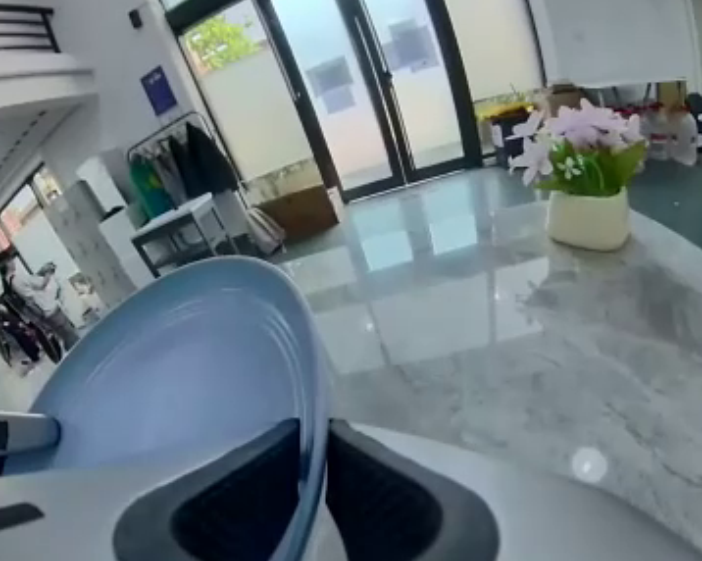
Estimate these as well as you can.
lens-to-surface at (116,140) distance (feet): 8.0
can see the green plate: No
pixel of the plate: (171,359)
